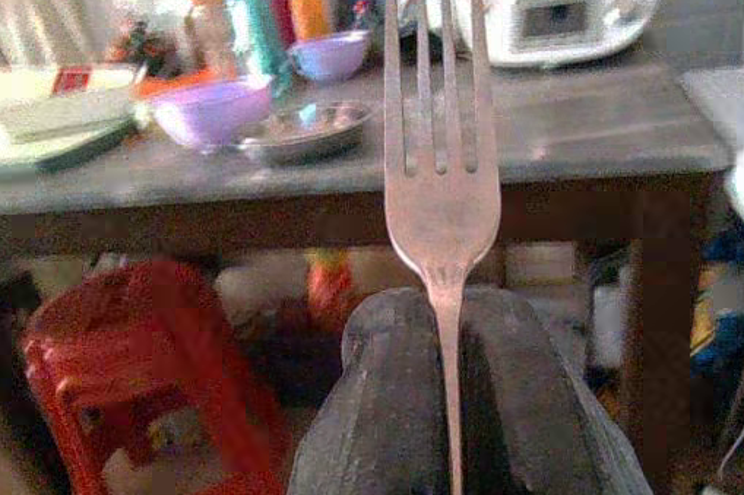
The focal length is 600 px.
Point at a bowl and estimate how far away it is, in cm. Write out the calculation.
Location: (329, 59)
Endpoints: (296, 67), (367, 50)
Size in pixels = sqrt((367 - 296)^2 + (67 - 50)^2) = 73 px
Physical size: about 13.0 cm
Distance = focal length * physical size / size in pixels = 600 * 13.0 / 73 = 106.8 cm
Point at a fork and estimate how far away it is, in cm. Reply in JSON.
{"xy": [443, 212], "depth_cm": 11.0}
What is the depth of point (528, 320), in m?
0.088
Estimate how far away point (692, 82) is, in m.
0.706
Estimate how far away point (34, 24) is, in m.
1.244
